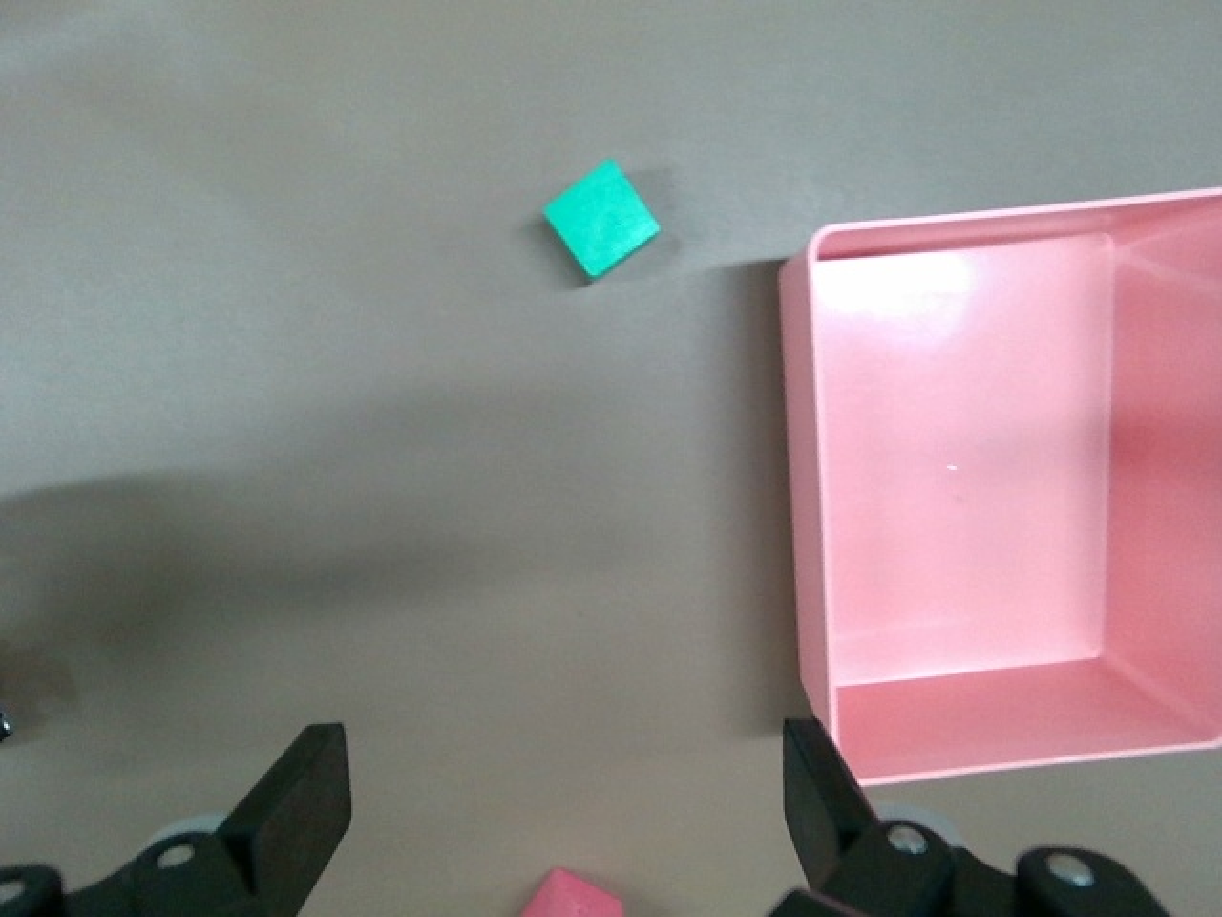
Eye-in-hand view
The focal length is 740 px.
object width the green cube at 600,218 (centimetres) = 5
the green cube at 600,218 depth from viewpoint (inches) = 16
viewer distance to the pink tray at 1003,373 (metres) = 0.49
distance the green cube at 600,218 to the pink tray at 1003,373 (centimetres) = 29
